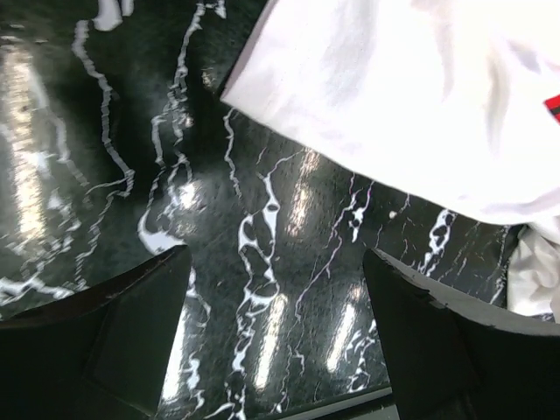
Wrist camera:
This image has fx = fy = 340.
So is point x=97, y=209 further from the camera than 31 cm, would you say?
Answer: nope
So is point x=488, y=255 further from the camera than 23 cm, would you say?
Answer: yep
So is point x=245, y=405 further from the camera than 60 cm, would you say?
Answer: nope
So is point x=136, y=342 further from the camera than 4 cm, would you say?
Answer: yep
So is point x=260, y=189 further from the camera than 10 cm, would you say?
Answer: yep
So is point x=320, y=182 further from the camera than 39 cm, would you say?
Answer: nope
